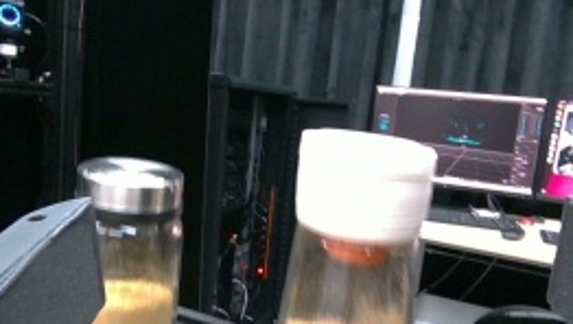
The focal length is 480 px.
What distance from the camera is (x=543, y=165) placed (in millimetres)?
1748

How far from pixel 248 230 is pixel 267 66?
78.4cm

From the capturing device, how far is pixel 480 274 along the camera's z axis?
206.8cm

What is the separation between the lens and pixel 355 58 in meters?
2.137

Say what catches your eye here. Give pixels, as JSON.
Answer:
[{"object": "steel-capped jar", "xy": [127, 270]}]

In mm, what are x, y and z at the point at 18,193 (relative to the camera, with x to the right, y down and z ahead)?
(-820, 98, 1434)

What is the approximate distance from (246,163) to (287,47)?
58.5 centimetres

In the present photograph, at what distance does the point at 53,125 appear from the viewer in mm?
1354

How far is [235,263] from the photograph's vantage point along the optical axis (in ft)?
7.152

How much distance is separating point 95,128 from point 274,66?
112.4cm

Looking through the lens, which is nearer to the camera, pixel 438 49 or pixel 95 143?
pixel 95 143

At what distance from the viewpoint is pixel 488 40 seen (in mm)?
1934

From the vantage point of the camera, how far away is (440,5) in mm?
2014

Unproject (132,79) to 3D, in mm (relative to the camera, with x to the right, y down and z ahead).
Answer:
(-446, -236, 1376)

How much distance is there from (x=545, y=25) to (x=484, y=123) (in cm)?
42.8

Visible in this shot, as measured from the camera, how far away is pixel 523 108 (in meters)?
1.773

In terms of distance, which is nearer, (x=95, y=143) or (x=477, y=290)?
(x=95, y=143)
